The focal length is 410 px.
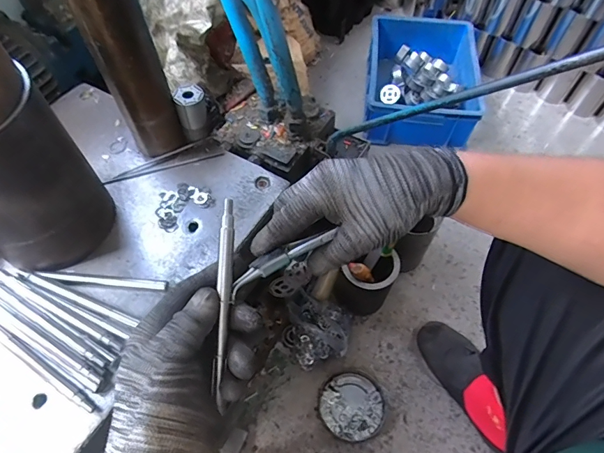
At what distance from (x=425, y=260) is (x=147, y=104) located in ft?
2.31

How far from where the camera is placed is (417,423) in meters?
0.77

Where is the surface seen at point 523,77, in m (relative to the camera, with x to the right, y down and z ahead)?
(0.206, -0.139, 0.378)

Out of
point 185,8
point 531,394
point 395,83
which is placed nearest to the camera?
point 531,394

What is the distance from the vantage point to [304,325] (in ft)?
2.58

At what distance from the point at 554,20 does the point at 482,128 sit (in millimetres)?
328

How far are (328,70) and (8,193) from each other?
3.722 feet

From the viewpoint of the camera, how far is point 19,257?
16.84 inches

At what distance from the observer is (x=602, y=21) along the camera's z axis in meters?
1.03

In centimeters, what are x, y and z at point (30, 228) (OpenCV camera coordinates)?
(-26.1, 0.2, 39.0)

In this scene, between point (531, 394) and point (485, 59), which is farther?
point (485, 59)

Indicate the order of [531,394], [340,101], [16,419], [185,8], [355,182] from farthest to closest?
[340,101]
[185,8]
[531,394]
[16,419]
[355,182]

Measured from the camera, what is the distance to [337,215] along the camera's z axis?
33.1 centimetres

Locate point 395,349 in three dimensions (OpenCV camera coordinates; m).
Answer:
(0.194, 0.255, 0.840)

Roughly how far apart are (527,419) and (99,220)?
51.9 centimetres

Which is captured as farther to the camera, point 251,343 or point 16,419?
point 251,343

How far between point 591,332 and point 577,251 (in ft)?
0.35

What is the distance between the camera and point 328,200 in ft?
1.06

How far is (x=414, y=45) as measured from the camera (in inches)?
50.97

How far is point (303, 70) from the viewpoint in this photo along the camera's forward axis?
1.11 metres

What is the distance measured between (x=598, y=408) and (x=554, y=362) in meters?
0.05

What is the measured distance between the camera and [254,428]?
2.492 feet

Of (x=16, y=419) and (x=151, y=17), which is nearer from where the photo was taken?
(x=16, y=419)
